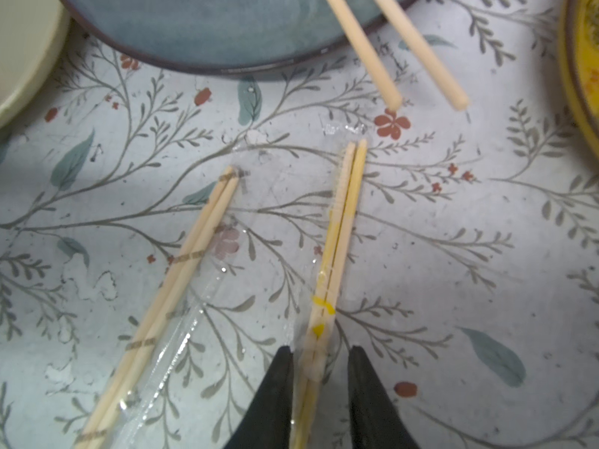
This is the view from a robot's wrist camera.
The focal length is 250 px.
The point at (596, 270) appears at a camera distance of 8.6 cm.
The point at (192, 63) appears at a camera distance of 9.9 cm.
The point at (401, 363) appears at a camera distance of 9.5 cm.
The point at (398, 190) appears at a camera distance of 10.3 cm.
